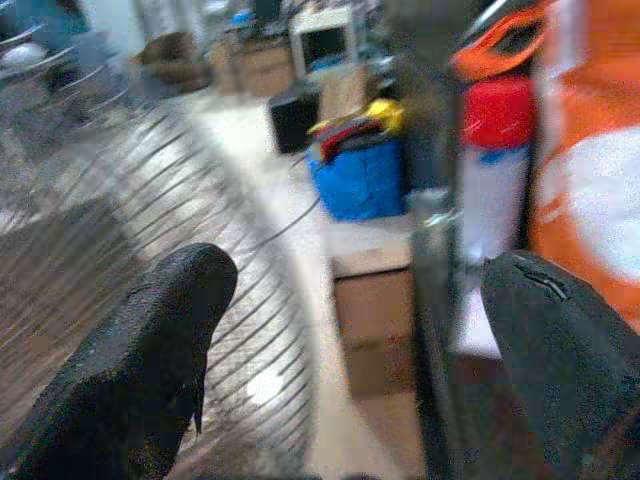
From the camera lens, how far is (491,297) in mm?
98

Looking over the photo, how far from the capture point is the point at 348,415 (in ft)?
3.310

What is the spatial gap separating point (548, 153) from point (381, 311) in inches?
24.23

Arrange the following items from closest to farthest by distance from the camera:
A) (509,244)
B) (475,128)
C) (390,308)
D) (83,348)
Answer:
1. (83,348)
2. (475,128)
3. (509,244)
4. (390,308)

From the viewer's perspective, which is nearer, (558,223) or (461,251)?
(558,223)

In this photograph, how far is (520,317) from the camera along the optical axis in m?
0.084

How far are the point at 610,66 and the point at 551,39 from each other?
0.045 m

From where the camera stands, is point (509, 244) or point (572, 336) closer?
point (572, 336)

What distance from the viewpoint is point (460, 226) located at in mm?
495

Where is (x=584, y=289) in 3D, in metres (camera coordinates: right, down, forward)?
(0.048, 0.008, 0.075)

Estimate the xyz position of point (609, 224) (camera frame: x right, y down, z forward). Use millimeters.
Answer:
(225, -19, 321)

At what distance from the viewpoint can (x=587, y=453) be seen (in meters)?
0.064

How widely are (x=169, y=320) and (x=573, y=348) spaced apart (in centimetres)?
6.8

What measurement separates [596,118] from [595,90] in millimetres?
21

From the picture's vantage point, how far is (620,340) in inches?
2.50

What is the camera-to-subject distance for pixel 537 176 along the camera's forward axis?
404mm

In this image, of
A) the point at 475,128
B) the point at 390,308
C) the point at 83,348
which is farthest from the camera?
the point at 390,308

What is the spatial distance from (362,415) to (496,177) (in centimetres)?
76.1

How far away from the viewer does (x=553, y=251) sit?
1.284 ft

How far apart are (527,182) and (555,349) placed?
16.27 inches

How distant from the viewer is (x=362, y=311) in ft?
3.088

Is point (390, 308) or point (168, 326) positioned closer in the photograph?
point (168, 326)

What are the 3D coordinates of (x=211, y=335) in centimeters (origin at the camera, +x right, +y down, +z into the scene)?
(-2.5, 1.9, 8.9)
